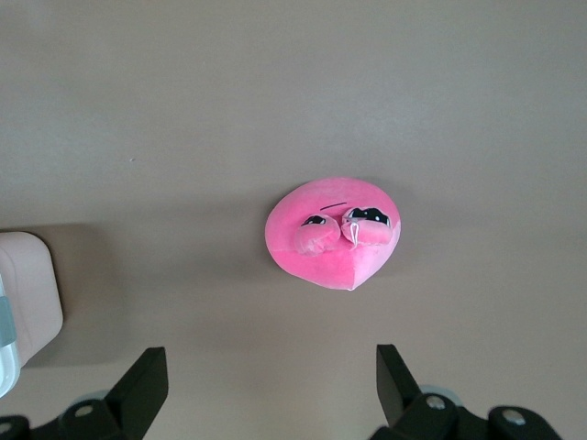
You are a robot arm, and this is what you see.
Within 3 centimetres, is the end effector aimed at the toy at (331,233)?
no
Along the gripper's pointing direction, how far is the fingertip plane from the toy at (331,233)? Say it as you would aloud.
twenty-two centimetres
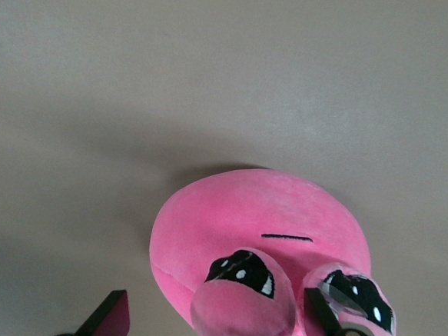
Along the gripper's pointing direction, how far is the fingertip plane from the toy at (258,222)? Say it as you would aloud.
four centimetres
